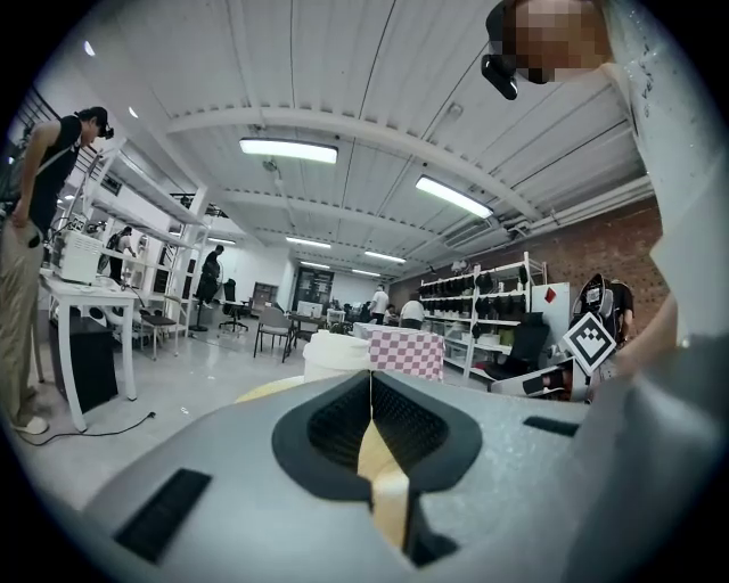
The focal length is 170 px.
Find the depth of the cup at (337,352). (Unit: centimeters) Estimated at 18 cm.
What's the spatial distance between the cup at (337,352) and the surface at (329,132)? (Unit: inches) approx 96 in
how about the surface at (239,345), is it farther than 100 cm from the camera yes
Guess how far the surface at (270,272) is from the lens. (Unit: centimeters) That's 443 cm.
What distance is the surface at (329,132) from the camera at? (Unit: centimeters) Looks like 161 cm.
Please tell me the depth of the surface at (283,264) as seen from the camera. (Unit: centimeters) I'd say 454 cm.
